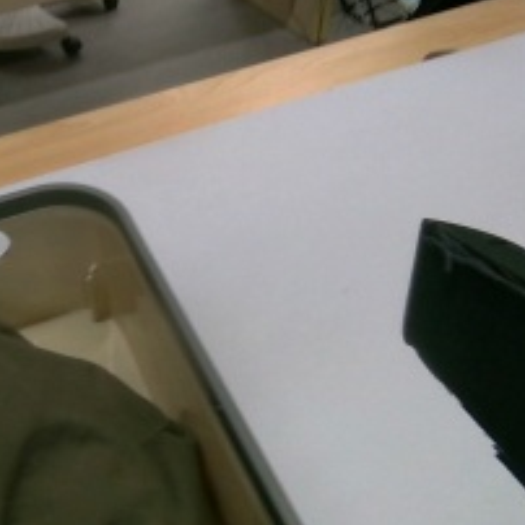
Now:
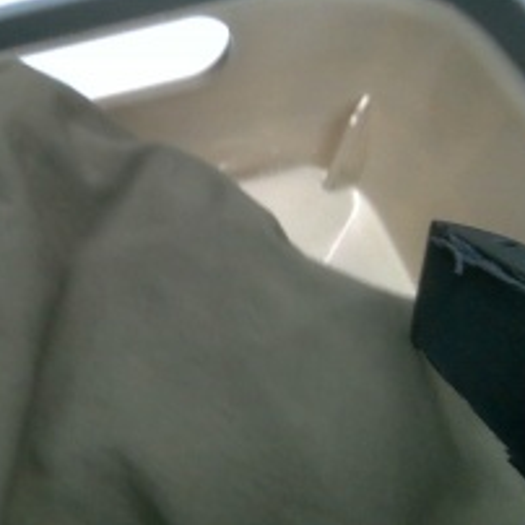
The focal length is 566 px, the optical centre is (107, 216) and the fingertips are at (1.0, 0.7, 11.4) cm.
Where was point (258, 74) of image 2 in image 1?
[30, 256]
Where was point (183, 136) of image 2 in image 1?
out of view
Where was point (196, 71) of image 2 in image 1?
out of view
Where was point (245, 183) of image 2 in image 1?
[38, 324]
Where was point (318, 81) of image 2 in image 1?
[66, 258]
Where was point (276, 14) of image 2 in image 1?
[30, 226]
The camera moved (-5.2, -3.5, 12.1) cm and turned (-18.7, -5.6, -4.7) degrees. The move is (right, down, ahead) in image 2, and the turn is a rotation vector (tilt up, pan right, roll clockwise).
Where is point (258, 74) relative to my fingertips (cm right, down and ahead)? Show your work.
Same point in image 1: (30, 256)
Lens distortion: small
Without the rotation = (30, 256) rotated by (18.7, 5.6, 4.7) degrees = (89, 64)
Parallax in x = 89 - 258 = -169 px
Pixels from centre = 89 - 107 = -18 px
Depth = (focal length · move right - pixels from centre · move ahead) / parallax = (566 · (-5.2) - (-18) · 12.1) / (-169) = (-2943.2 - (-217.8)) / (-169) = -2725.4 / (-169) = 16.1 cm
Right of the camera = (x - centre x) · depth / focal length = (258 - 107) · 16.1 / 566 = 4.3 cm
Down from the camera = (y - centre y) · depth / focal length = (74 - 216) · 16.1 / 566 = -4.0 cm
Offset = (right, down, depth) - fingertips = (4.3, -4.0, 16.1) - (1.0, 0.7, 11.4) = (3.3, -4.7, 4.7) cm
Between the fingers? no
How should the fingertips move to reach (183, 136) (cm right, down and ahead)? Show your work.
Same point in image 1: out of view, so can't triangulate
Depth by eye ≈ 18.1 cm
Right of the camera = (x - centre x) · depth / focal length = (183 - 107) · 18.1 / 566 = 2.4 cm
Down from the camera = (y - centre y) · depth / focal length = (136 - 216) · 18.1 / 566 = -2.6 cm
Offset = (right, down, depth) - fingertips = (2.4, -2.6, 18.1) - (1.0, 0.7, 11.4) = (1.4, -3.3, 6.7) cm
Between the fingers? no
